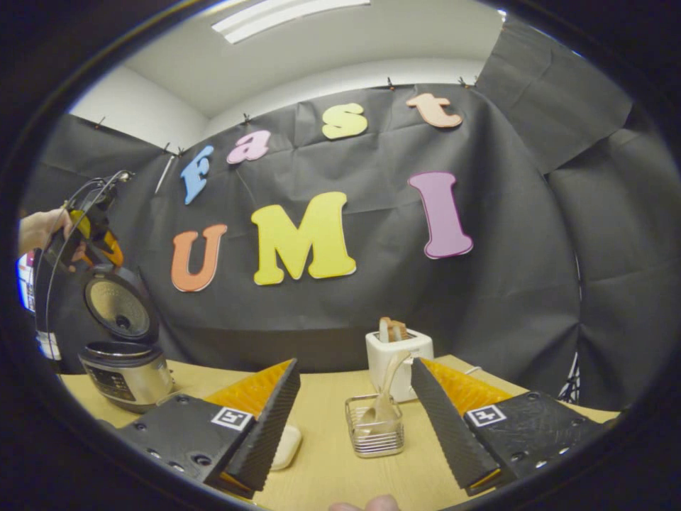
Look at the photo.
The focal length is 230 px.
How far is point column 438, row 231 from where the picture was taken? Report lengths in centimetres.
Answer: It's roughly 65.5 centimetres from the lens.
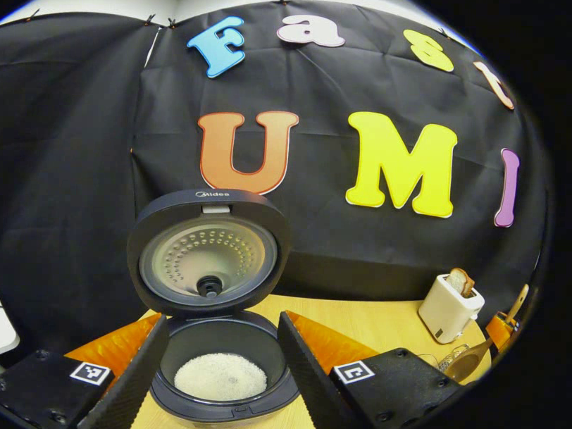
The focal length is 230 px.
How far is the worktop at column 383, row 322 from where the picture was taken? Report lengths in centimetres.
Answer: It's roughly 54.4 centimetres from the lens.
